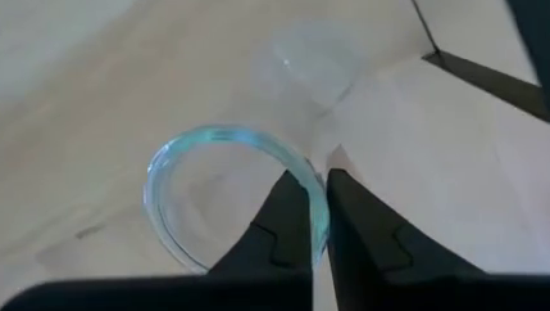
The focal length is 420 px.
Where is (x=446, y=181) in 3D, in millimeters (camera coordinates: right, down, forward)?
(126, 19, 308)

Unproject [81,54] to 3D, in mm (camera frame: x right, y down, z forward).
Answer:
(-122, -63, 255)

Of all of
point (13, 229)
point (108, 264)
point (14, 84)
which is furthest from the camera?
point (108, 264)

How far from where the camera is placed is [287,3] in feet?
0.767

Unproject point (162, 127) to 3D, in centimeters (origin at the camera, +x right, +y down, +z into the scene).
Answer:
(-7.3, -1.8, 26.7)

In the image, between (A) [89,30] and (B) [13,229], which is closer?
(A) [89,30]

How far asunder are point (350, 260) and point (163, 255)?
303 millimetres

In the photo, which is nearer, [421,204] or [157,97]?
[157,97]

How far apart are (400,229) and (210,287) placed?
46 millimetres

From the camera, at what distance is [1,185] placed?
0.961 ft

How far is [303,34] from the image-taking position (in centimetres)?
23.9

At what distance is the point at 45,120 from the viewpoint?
0.894 ft

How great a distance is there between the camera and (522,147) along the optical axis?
0.967 ft

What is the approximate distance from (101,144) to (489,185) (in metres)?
0.275

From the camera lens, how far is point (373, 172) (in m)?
0.310

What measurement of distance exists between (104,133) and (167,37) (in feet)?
0.255

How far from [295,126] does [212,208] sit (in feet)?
0.339

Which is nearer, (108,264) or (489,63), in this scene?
(489,63)

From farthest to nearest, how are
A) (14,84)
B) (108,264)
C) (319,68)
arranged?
(108,264)
(14,84)
(319,68)

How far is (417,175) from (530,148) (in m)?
0.080

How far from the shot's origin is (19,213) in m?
0.299

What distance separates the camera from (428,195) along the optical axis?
0.313 meters

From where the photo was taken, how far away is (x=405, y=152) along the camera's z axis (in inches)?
11.90
